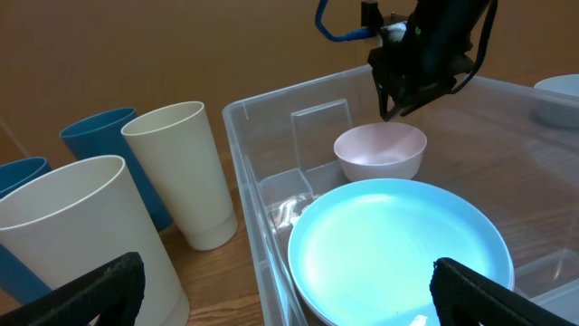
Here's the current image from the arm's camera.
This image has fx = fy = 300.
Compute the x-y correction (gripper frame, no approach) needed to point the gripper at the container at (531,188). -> You'd move 10.9 in right and 4.0 in down.
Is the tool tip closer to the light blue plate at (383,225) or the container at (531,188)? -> It's the light blue plate that's closer.
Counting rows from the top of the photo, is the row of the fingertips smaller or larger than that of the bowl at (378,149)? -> The row number is larger for the fingertips.
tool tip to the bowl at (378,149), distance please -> approx 14.2 in
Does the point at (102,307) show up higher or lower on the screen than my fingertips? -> In the picture, the point at (102,307) appears lower than the fingertips.
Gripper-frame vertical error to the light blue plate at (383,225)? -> Shift 5.0 in down.
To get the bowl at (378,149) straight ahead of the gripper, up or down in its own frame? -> Shift down.
